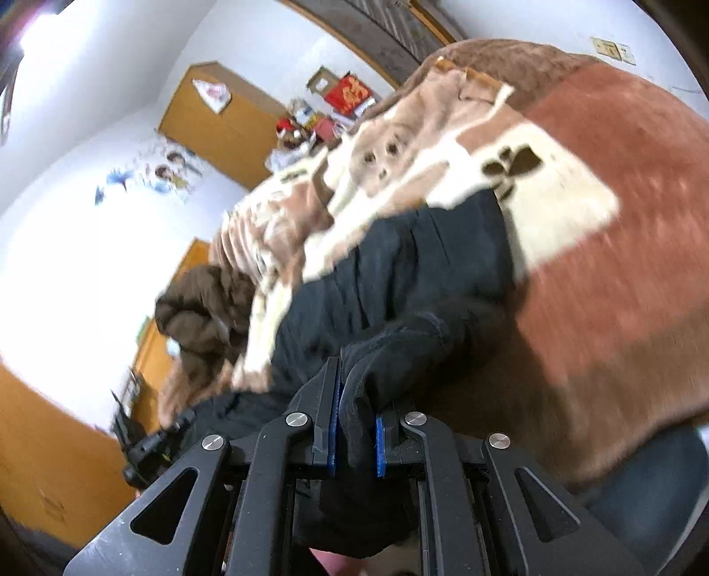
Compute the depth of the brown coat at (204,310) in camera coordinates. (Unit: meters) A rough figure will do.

0.95 meters

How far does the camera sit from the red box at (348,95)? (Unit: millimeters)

2142 millimeters

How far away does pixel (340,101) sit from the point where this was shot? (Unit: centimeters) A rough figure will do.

219 centimeters

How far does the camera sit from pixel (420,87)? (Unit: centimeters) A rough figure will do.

60 centimeters

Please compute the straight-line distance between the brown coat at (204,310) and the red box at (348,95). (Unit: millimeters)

2413 millimeters

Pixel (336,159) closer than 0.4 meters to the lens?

no

